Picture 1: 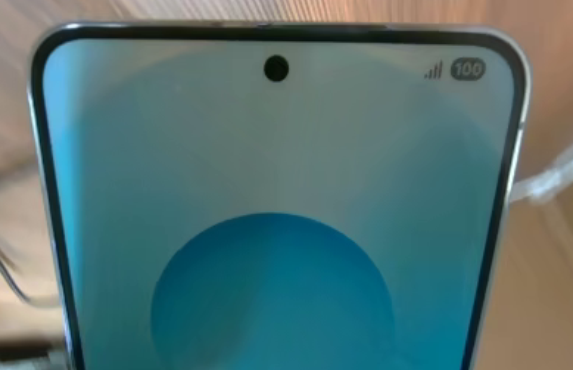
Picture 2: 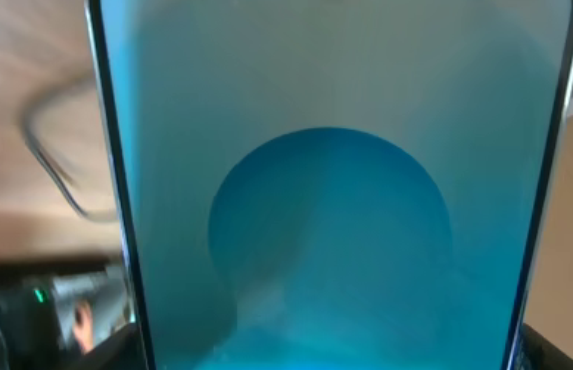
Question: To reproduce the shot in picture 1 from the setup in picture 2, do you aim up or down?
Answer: up

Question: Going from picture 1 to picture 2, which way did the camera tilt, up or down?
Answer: down

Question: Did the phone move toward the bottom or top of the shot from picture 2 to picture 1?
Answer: bottom

